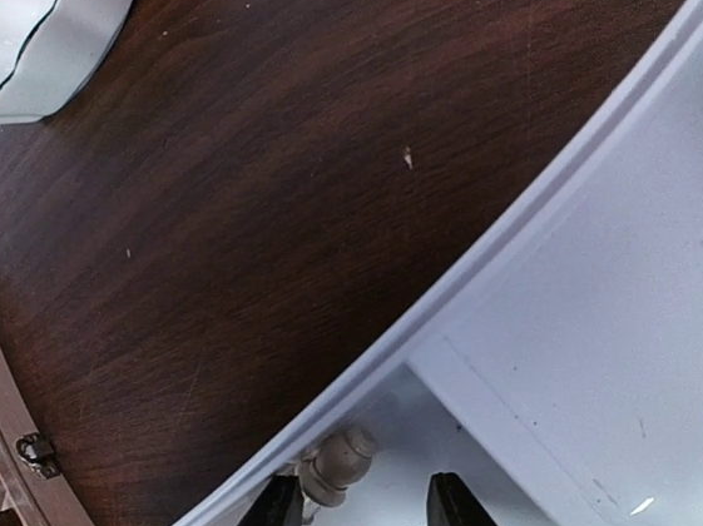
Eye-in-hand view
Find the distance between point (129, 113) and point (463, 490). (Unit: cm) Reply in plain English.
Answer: ~17.3 centimeters
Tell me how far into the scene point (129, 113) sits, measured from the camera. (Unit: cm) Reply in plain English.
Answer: Point (129, 113) sits about 15.0 centimeters away.
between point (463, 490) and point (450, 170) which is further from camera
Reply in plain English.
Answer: Point (450, 170) is the farther one.
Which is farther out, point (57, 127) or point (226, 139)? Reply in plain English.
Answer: Point (57, 127) is further away.
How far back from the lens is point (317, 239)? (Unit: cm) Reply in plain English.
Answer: It's 11.6 centimeters away.
